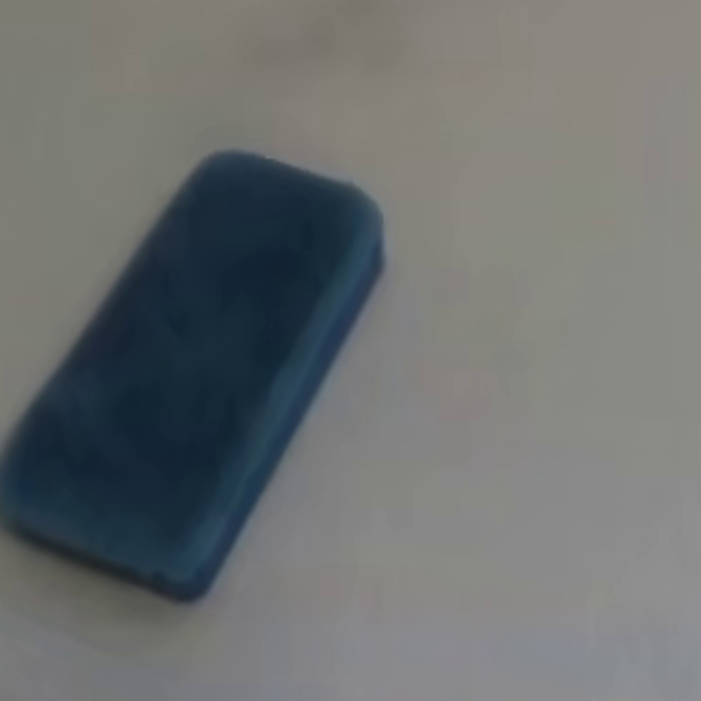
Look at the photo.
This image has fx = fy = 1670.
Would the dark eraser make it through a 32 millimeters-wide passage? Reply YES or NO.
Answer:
NO
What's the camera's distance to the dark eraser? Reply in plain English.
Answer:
In this image, the depth of the dark eraser is roughly 403 millimeters.
